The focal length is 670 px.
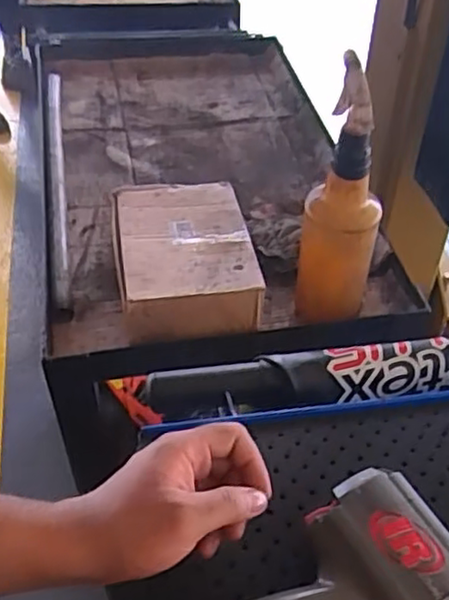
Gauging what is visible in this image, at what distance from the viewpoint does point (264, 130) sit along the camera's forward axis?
1.20m

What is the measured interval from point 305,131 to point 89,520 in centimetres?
94.0

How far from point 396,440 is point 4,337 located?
5.421ft

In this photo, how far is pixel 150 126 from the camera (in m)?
1.21

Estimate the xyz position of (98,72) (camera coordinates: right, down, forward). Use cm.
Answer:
(-23.3, -42.1, 133.9)

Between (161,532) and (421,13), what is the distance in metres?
1.23

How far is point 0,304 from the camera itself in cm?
212.2

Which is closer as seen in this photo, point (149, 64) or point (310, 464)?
point (310, 464)

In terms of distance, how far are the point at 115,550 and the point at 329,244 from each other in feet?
1.53

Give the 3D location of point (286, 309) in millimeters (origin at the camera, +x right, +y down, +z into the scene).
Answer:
(79, 13, 860)

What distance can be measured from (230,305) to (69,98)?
668 millimetres

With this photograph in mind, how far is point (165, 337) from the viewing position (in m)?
0.78

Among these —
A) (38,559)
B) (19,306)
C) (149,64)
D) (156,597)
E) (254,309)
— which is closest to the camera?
(38,559)

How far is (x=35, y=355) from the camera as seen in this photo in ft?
6.28

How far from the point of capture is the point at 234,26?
1.51 meters

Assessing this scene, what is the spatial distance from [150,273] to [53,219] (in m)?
0.24

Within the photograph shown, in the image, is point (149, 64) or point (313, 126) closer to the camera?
point (313, 126)

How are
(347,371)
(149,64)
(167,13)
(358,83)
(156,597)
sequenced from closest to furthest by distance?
(156,597)
(347,371)
(358,83)
(149,64)
(167,13)

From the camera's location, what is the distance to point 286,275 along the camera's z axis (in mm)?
903

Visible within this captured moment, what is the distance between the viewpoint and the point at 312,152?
45.25 inches

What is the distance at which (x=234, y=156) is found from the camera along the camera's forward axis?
44.50 inches

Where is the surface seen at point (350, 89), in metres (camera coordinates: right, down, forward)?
(0.128, -0.209, 0.693)

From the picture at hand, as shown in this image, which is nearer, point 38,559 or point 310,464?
point 38,559
